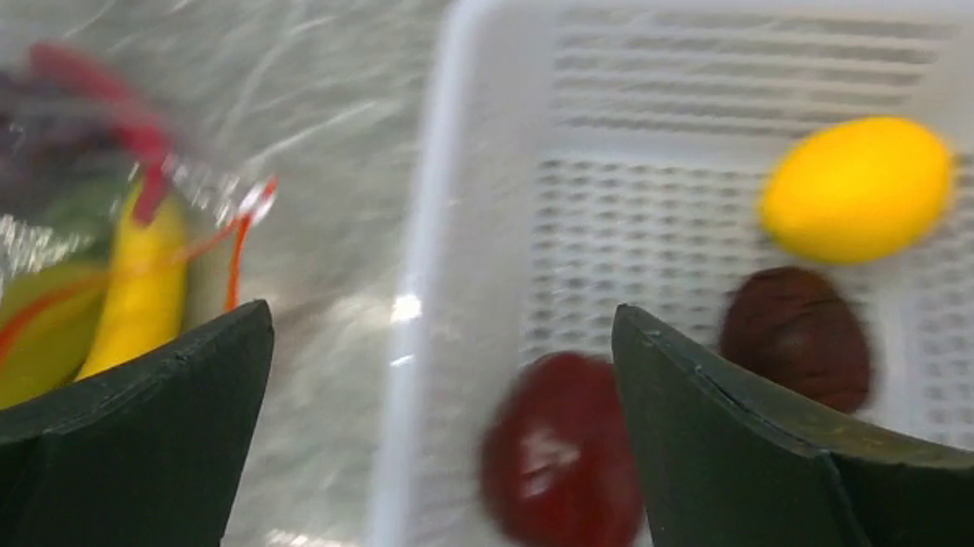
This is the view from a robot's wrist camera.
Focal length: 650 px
Input: To avoid a collision with the yellow plastic banana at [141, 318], should the gripper sidestep left or right?
Output: Right.
Input: Going by the image alone, is the shallow basket at [615, 102] on the right or the left of the yellow plastic banana?
Output: Right.
Input: To get to the yellow round fruit at [863, 187], what vertical direction in the photo does the yellow plastic banana need to move in?
Output: Up.
